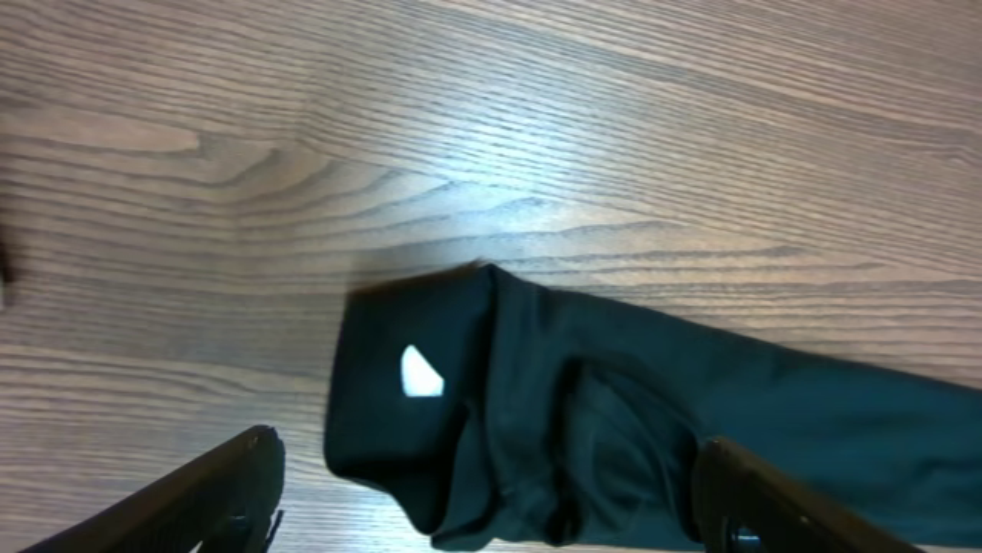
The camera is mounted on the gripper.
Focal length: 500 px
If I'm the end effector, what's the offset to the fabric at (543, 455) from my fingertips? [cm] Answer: 3.2 cm right, 16.5 cm down, 16.1 cm forward
